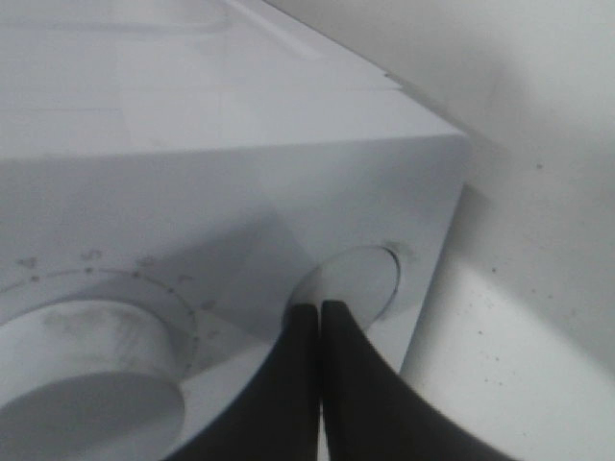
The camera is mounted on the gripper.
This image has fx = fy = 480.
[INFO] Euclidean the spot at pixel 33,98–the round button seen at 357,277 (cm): 8.1
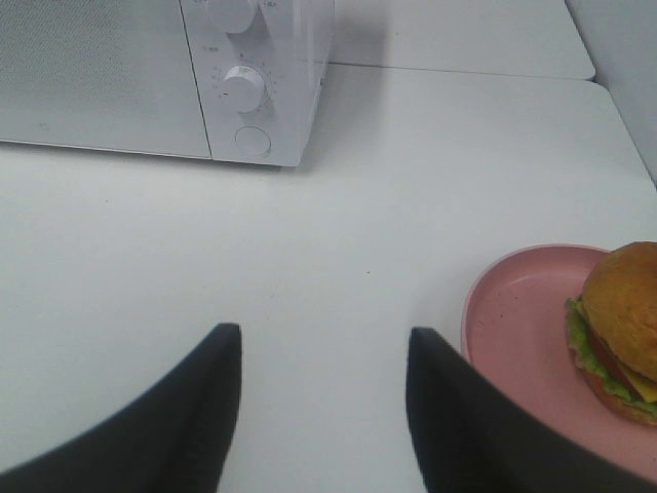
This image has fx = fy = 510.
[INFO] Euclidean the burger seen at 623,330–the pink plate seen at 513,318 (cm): 8.3
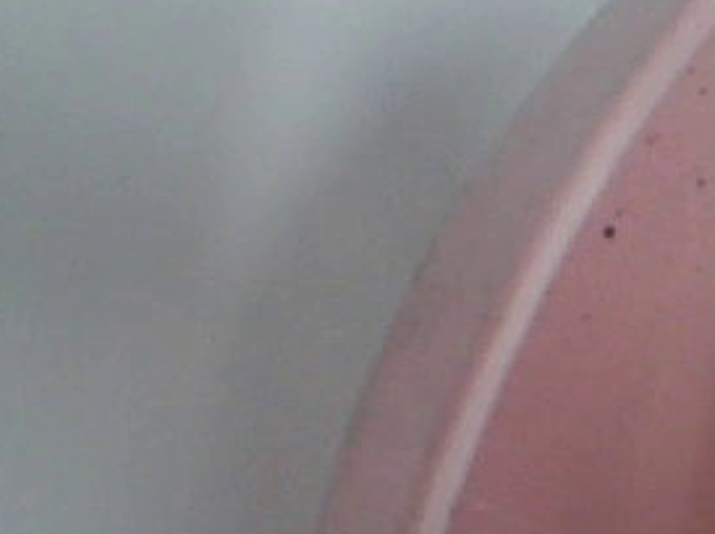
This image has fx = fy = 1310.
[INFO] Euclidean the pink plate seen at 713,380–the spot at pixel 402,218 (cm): 9.1
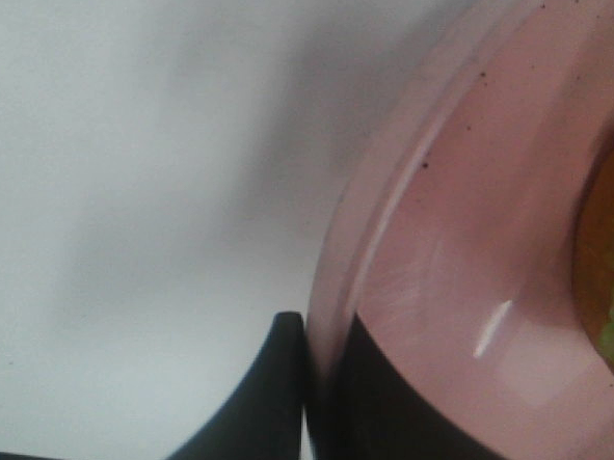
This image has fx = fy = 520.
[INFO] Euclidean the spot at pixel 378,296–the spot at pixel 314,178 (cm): 7.0
